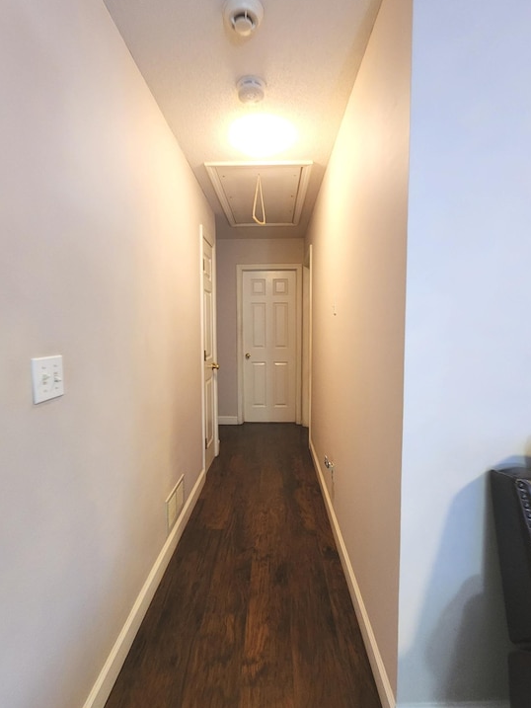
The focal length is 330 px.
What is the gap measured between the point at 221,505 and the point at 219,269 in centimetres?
282

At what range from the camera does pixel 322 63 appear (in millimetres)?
1391

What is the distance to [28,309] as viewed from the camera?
81 cm

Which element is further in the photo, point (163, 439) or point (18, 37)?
point (163, 439)

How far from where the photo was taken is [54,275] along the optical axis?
90cm

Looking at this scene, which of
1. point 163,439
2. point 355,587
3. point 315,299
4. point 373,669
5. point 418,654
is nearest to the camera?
point 418,654

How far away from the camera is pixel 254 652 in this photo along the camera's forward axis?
1.30m

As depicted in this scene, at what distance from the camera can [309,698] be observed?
44.9 inches

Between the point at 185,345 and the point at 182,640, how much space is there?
58.7 inches

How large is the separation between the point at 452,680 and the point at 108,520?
47.3 inches

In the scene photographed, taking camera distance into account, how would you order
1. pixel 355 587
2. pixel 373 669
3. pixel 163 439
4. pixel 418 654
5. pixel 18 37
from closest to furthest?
pixel 18 37 → pixel 418 654 → pixel 373 669 → pixel 355 587 → pixel 163 439

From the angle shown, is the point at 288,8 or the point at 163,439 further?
the point at 163,439

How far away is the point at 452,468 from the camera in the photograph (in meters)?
0.96

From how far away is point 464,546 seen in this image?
97 cm

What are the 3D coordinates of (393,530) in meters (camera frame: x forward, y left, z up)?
(1.03, -0.40, -0.55)

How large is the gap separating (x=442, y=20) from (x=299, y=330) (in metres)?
3.47

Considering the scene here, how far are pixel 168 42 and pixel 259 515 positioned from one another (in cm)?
253

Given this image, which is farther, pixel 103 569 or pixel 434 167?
pixel 103 569

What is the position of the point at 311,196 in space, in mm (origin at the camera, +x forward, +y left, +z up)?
(2829, -394, 1352)

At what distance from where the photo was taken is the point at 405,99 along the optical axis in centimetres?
93

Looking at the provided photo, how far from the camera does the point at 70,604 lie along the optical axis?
971 millimetres

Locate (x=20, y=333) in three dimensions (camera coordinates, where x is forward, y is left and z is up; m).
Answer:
(0.78, 0.58, 0.05)

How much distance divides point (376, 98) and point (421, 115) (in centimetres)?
41
